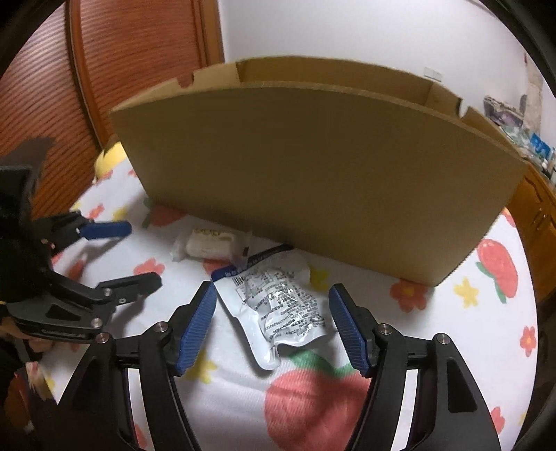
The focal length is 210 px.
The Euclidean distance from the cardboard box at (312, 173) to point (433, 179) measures six centimetres.
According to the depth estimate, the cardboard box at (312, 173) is eleven centimetres from the camera.
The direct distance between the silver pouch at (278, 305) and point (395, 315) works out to nine centimetres.
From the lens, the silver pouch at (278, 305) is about twelve centimetres away.
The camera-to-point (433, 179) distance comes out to eight centimetres.
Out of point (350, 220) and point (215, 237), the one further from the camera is point (215, 237).
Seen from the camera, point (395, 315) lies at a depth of twelve centimetres.
